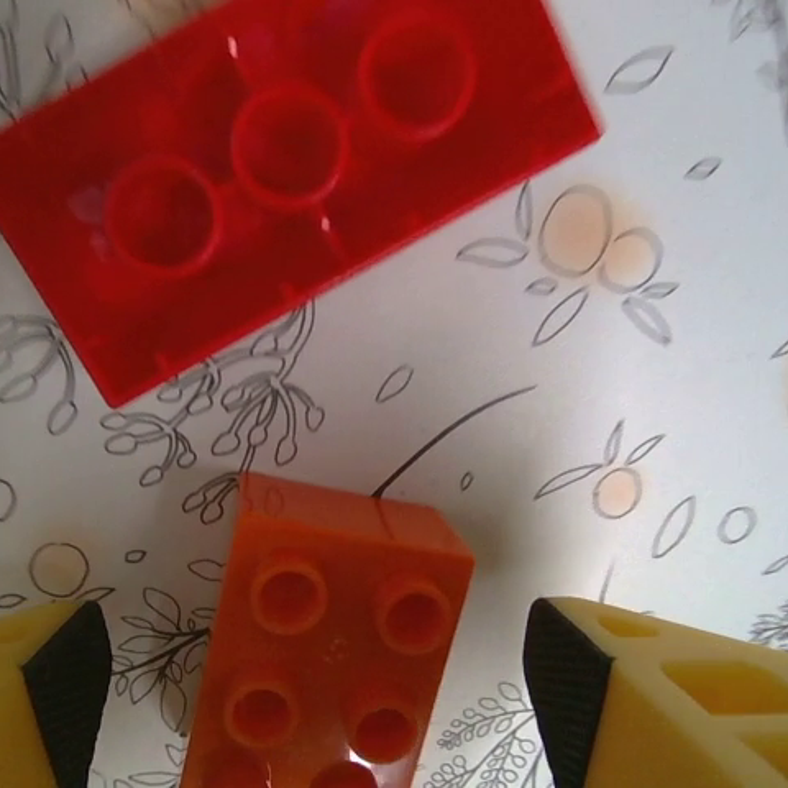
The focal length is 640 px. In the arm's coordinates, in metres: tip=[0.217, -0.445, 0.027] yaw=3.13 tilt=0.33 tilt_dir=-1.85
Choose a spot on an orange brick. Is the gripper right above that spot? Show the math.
Orange brick: at (332, 631)
Where the gripper would land: (316, 629)
Error right in the image ≈ 0.001 m
Error up in the image ≈ 0.005 m
Image right, in the arm's axes = (cos(yaw), sin(yaw)) = (cos(3.13), sin(3.13)) = (-1.000, 0.012)
Image up, in the arm's axes = (-sin(yaw), cos(yaw)) = (-0.012, -1.000)
Move = error right × image right + error up × image up = 0.001 × (-1.000, 0.012) + 0.005 × (-0.012, -1.000) = (-0.001, -0.005) m
Goal = tip + move = (0.217, -0.445) + (-0.001, -0.005) = (0.216, -0.450) m
Length of the move = √((-0.001)² + (-0.005)²) = 0.005 m
Lined up (within 0.02 m)? 0.005 < 0.02, so yes
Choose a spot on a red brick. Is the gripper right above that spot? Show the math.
Red brick: at (274, 183)
Where the gripper would land: (316, 629)
Error right in the image ≈ -0.005 m
Error up in the image ≈ 0.060 m
Image right, in the arm's axes = (cos(yaw), sin(yaw)) = (cos(3.13), sin(3.13)) = (-1.000, 0.012)
Image up, in the arm's axes = (-sin(yaw), cos(yaw)) = (-0.012, -1.000)
Move = error right × image right + error up × image up = -0.005 × (-1.000, 0.012) + 0.060 × (-0.012, -1.000) = (0.004, -0.060) m
Goal = tip + move = (0.217, -0.445) + (0.004, -0.060) = (0.221, -0.505) m
Length of the move = √(0.004² + (-0.060)²) = 0.060 m
Lined up (within 0.02 m)? 0.060 ≥ 0.02, so no
